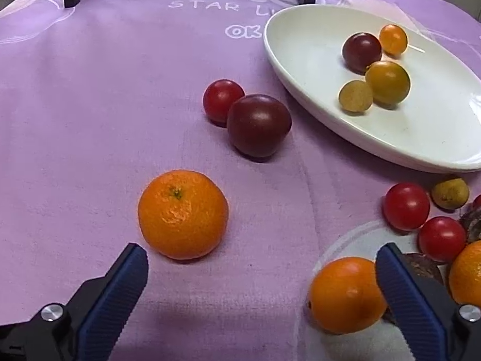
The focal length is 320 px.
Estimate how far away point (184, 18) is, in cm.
32.2
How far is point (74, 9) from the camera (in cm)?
33.8
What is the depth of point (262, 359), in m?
0.130
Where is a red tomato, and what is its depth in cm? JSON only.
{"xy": [407, 204], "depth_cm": 17.5}
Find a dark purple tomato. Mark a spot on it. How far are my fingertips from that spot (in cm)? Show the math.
Where the fingertips would meet: pixel (260, 246), depth ≈ 13.1 cm
Dark purple tomato: pixel (258, 123), depth ≈ 19.3 cm
Forward = object depth - fingertip depth = 19.3 - 13.1 = 6.2 cm
Right of the fingertips ≈ -0.1 cm
Down from the fingertips ≈ -5.9 cm
Straight-line distance = √(forward² + right² + down²) = √(6.2² + (-0.1)² + (-5.9)²) = 8.6 cm
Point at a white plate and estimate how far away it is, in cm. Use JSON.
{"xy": [450, 125], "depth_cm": 26.7}
